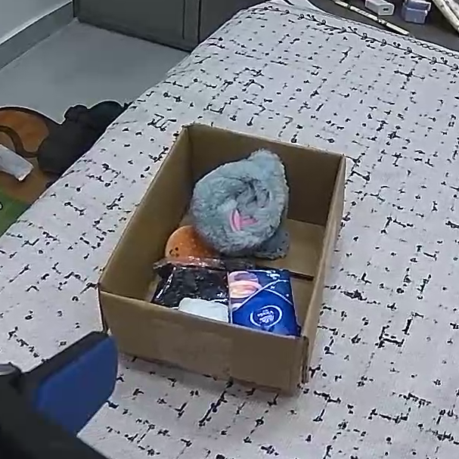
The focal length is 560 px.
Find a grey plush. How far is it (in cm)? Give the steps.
Position in the image: (240, 203)
Edges: (189, 204), (288, 202)
Span in pixels = √((288 − 189)² + (204 − 202)²) = 99 px
Actual span ≈ 7.9 cm
Depth = focal length × actual span / span in pixels = 560 × 7.9 / 99 = 44.7 cm
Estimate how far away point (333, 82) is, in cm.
72.6
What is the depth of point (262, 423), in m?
0.397
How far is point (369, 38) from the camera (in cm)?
82.3
